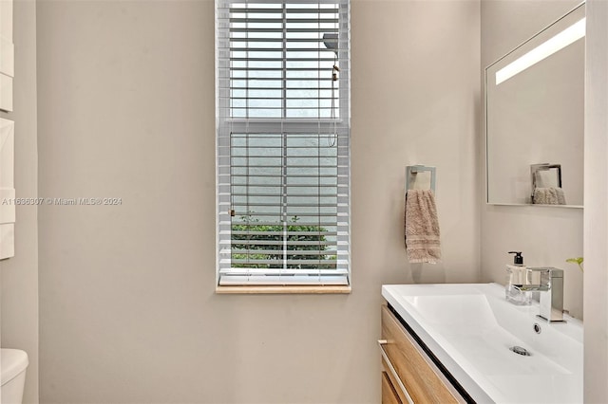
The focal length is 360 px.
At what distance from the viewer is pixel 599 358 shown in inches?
13.8

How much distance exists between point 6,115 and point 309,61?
133 centimetres

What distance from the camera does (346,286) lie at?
5.46ft

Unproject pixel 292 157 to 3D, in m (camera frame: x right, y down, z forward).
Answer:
(-0.06, -0.21, 1.71)

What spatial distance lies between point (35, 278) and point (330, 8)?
183 cm

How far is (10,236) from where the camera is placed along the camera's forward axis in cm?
154

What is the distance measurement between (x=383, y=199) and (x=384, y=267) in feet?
1.02

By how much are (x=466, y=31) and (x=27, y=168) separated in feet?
6.74

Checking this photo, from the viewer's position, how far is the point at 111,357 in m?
1.65

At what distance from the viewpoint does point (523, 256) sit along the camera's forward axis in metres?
1.35

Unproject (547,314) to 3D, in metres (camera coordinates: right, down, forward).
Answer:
(0.72, 0.33, 1.08)

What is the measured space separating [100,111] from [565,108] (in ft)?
5.90

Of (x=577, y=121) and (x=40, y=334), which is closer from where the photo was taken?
(x=577, y=121)

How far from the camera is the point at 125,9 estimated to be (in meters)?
1.62

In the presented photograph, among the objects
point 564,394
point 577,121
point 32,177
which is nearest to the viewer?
point 564,394

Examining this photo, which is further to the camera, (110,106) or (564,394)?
(110,106)

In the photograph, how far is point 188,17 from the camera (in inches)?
64.2

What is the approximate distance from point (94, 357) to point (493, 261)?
5.98ft

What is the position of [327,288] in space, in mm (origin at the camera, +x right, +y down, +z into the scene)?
(105, 392, 1640)

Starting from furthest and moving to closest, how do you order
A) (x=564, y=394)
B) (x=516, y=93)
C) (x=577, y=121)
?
(x=516, y=93) → (x=577, y=121) → (x=564, y=394)

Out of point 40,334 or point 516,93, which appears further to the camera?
point 40,334

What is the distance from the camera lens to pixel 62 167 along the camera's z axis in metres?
1.64

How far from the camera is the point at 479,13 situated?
5.39 feet
